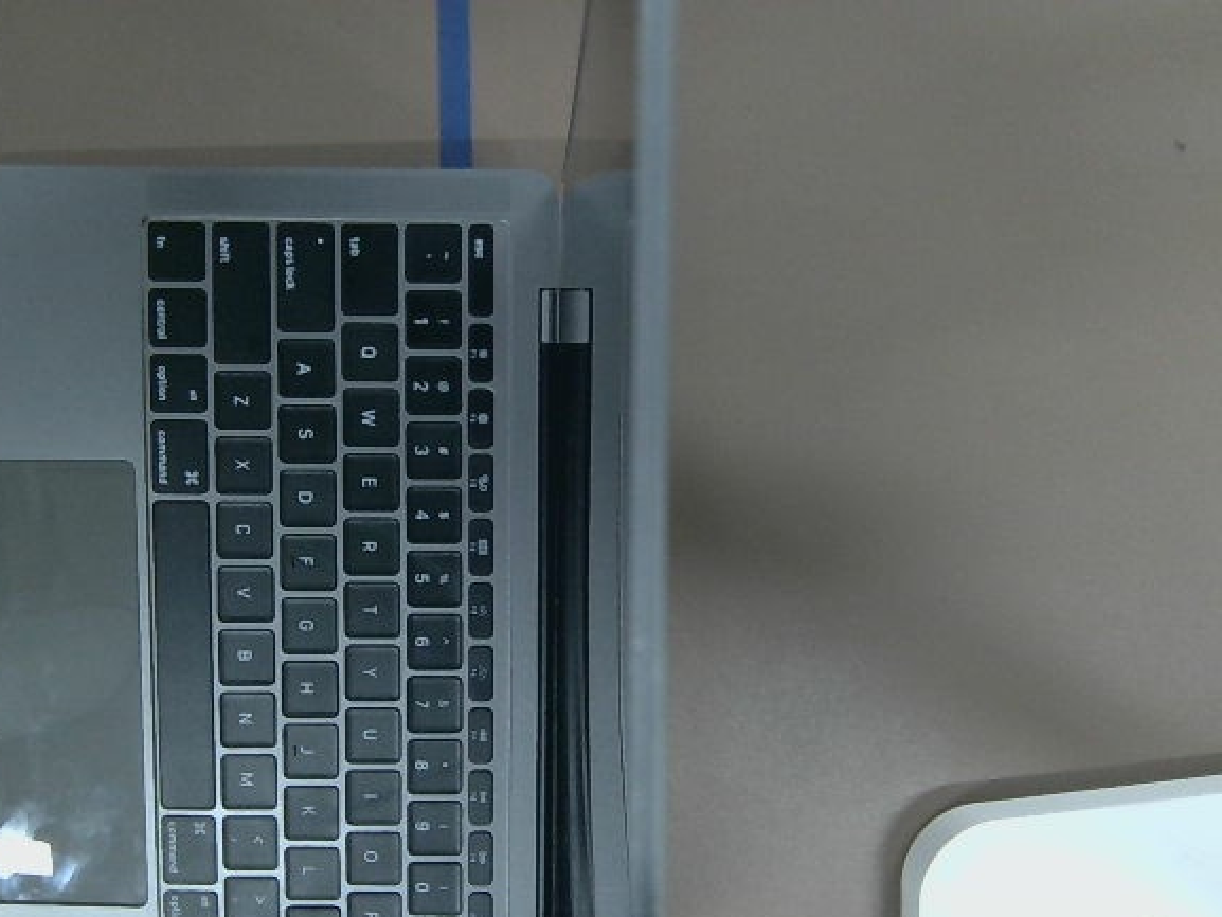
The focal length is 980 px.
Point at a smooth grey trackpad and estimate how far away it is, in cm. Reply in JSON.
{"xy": [1, 572], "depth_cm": 29.5}
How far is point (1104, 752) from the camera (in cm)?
35.9
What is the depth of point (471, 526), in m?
0.29
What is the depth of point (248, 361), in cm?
28.9
